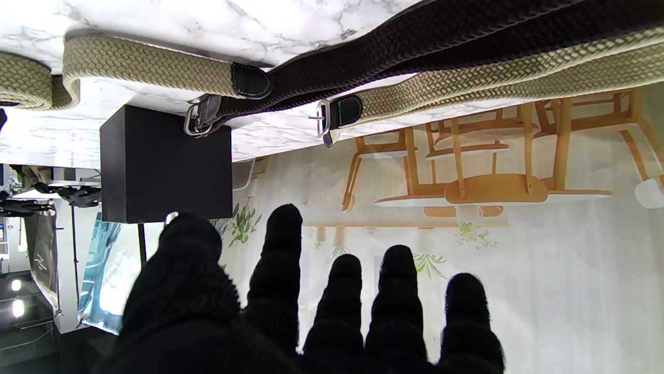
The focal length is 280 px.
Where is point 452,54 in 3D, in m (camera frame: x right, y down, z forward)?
(0.088, -0.100, 0.197)

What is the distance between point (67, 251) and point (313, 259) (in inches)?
113.22

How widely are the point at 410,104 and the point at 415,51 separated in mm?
108

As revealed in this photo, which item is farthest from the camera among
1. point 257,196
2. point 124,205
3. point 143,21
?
point 257,196

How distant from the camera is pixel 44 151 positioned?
59.3cm

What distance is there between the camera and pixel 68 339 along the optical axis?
3775mm

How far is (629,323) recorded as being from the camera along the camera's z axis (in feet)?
1.473

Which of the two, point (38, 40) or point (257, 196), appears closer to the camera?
point (38, 40)

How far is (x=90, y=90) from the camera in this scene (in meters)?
0.298

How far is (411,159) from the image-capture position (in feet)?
2.135

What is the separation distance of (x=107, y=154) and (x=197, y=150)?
0.122 m

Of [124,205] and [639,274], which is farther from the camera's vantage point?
[639,274]

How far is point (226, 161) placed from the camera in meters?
0.441

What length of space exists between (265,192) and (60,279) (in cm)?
279.3

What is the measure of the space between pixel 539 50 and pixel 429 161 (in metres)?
0.459

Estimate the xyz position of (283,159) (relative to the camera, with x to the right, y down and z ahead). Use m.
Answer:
(-0.130, -0.121, 0.868)

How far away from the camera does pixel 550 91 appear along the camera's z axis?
25.6 centimetres

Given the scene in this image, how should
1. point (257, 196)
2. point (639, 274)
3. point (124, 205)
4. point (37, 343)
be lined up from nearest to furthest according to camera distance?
point (124, 205) < point (639, 274) < point (257, 196) < point (37, 343)

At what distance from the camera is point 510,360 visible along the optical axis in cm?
51.7

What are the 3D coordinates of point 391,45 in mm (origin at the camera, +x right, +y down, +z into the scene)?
(45, -105, 194)

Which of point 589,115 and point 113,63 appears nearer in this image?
point 113,63

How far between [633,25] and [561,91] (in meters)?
0.105

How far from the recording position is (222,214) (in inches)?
17.17
